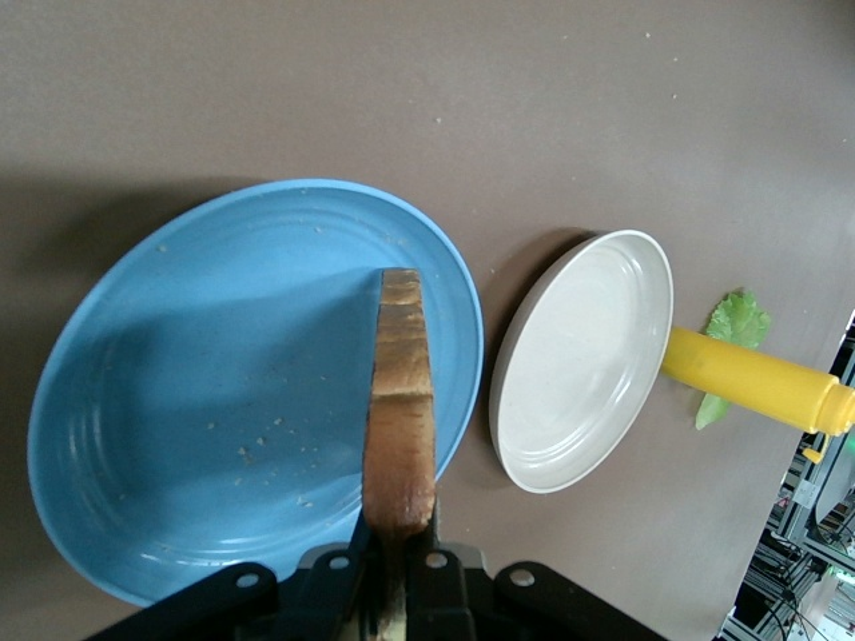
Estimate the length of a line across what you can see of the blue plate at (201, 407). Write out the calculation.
Real span ≈ 19.1 cm
Edges: (44, 523), (455, 250)
Span in pixels = √((455 - 44)² + (523 - 250)²) = 493 px
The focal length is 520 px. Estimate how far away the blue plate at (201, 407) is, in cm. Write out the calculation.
Distance = focal length · real span / span in pixels = 520 · 19.1 / 493 = 20.1 cm
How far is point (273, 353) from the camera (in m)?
0.230
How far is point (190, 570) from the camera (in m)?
0.228
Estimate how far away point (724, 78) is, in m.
0.409
